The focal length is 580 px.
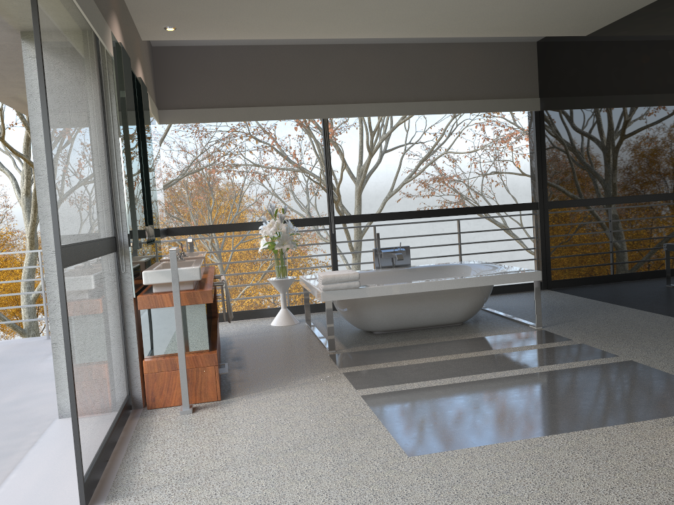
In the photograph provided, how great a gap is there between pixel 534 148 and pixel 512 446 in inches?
371

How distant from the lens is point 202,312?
12.1 ft

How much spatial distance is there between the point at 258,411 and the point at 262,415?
79 mm

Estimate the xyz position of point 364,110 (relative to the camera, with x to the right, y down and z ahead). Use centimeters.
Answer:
(31, -155, 661)

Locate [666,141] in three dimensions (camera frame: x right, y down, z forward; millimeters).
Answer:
(2881, -925, 5105)

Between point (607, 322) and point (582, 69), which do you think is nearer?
point (607, 322)

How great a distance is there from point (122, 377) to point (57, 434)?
0.75m

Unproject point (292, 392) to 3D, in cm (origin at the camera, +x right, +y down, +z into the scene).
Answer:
(-29, 94, 376)

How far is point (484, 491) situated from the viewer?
2.31 metres

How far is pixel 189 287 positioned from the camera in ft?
12.1

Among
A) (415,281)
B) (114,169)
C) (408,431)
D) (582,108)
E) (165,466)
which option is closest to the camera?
(165,466)

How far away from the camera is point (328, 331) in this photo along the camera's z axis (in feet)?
15.5

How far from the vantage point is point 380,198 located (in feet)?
27.3

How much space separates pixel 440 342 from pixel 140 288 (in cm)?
241

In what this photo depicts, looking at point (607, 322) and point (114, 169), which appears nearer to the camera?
point (114, 169)

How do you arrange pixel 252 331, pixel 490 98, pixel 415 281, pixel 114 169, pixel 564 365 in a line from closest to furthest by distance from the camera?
pixel 114 169, pixel 564 365, pixel 415 281, pixel 252 331, pixel 490 98

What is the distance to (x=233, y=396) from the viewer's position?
3.76 metres

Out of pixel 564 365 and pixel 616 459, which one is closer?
pixel 616 459

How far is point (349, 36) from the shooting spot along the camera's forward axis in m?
5.53

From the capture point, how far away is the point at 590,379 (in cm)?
361

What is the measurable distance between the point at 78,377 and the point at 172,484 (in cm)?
138

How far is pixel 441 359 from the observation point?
14.1 ft

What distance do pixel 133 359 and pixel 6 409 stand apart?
0.98 m
